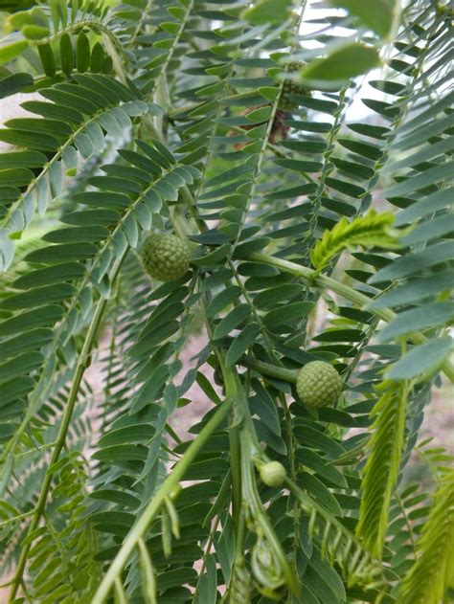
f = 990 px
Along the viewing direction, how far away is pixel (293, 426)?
Approximately 271 mm.

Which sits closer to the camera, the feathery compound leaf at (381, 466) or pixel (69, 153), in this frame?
The feathery compound leaf at (381, 466).

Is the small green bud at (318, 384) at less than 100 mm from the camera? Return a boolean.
False

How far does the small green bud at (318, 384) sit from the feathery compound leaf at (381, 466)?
Approximately 32 mm.

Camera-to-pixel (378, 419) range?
Approximately 224 mm.

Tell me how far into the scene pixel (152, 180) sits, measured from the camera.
Approximately 274 mm.

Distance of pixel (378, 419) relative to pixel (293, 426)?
Approximately 50 mm.

